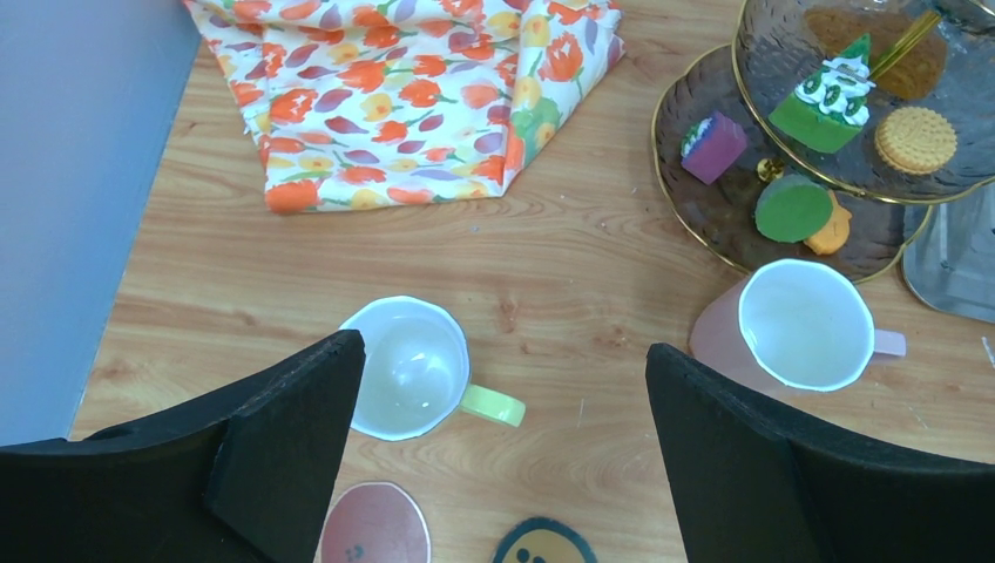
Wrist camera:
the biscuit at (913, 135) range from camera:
32.8 cm.
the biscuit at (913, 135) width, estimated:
4.6 cm.
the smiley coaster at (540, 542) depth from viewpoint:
36.7 cm.
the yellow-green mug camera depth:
39.1 cm.
